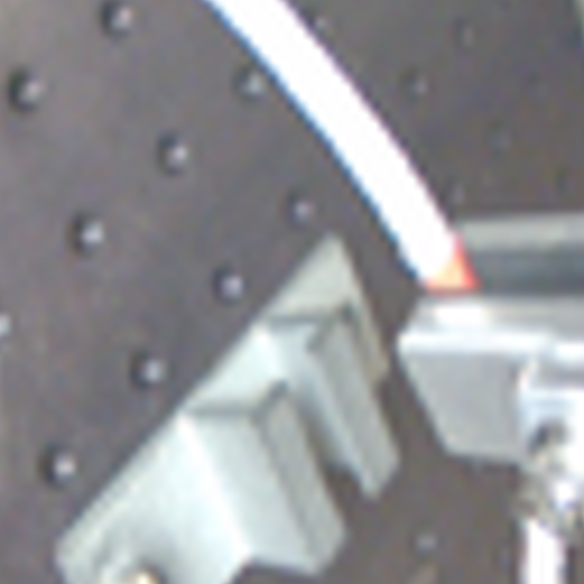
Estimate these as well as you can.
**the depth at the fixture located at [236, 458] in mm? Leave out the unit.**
195

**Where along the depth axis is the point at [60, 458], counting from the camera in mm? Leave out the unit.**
185

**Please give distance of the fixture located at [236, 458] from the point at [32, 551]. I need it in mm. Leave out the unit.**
43

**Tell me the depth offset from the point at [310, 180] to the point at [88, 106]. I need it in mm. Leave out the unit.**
-37

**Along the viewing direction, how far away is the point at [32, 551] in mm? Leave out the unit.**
180

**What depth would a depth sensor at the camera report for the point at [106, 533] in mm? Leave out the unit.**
189

